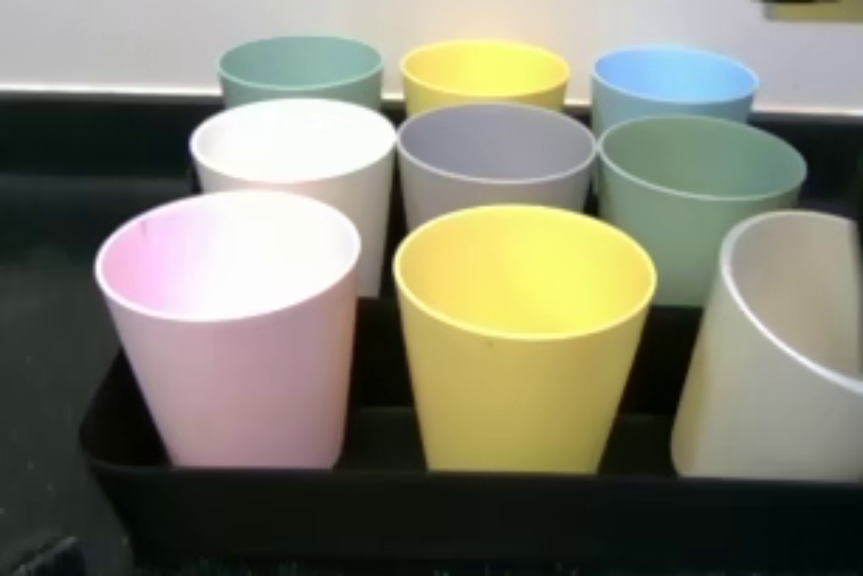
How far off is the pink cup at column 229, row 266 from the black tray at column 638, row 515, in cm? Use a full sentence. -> The pink cup at column 229, row 266 lies at a distance from the black tray at column 638, row 515 of about 14.7 cm.
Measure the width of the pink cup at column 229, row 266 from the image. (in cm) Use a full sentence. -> To fit around the pink cup at column 229, row 266, the fingers should spread 6.5 cm.
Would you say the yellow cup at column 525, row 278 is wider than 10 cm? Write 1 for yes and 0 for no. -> 0
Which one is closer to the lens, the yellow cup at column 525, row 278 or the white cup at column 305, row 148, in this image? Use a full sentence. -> Comparing the yellow cup at column 525, row 278 with the white cup at column 305, row 148, the nearer to the camera is the yellow cup.
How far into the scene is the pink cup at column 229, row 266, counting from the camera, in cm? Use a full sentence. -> The camera sees the pink cup at column 229, row 266 at a depth of 28.9 cm.
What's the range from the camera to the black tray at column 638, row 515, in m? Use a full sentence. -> The distance from the camera to the black tray at column 638, row 515 is 0.265 m.
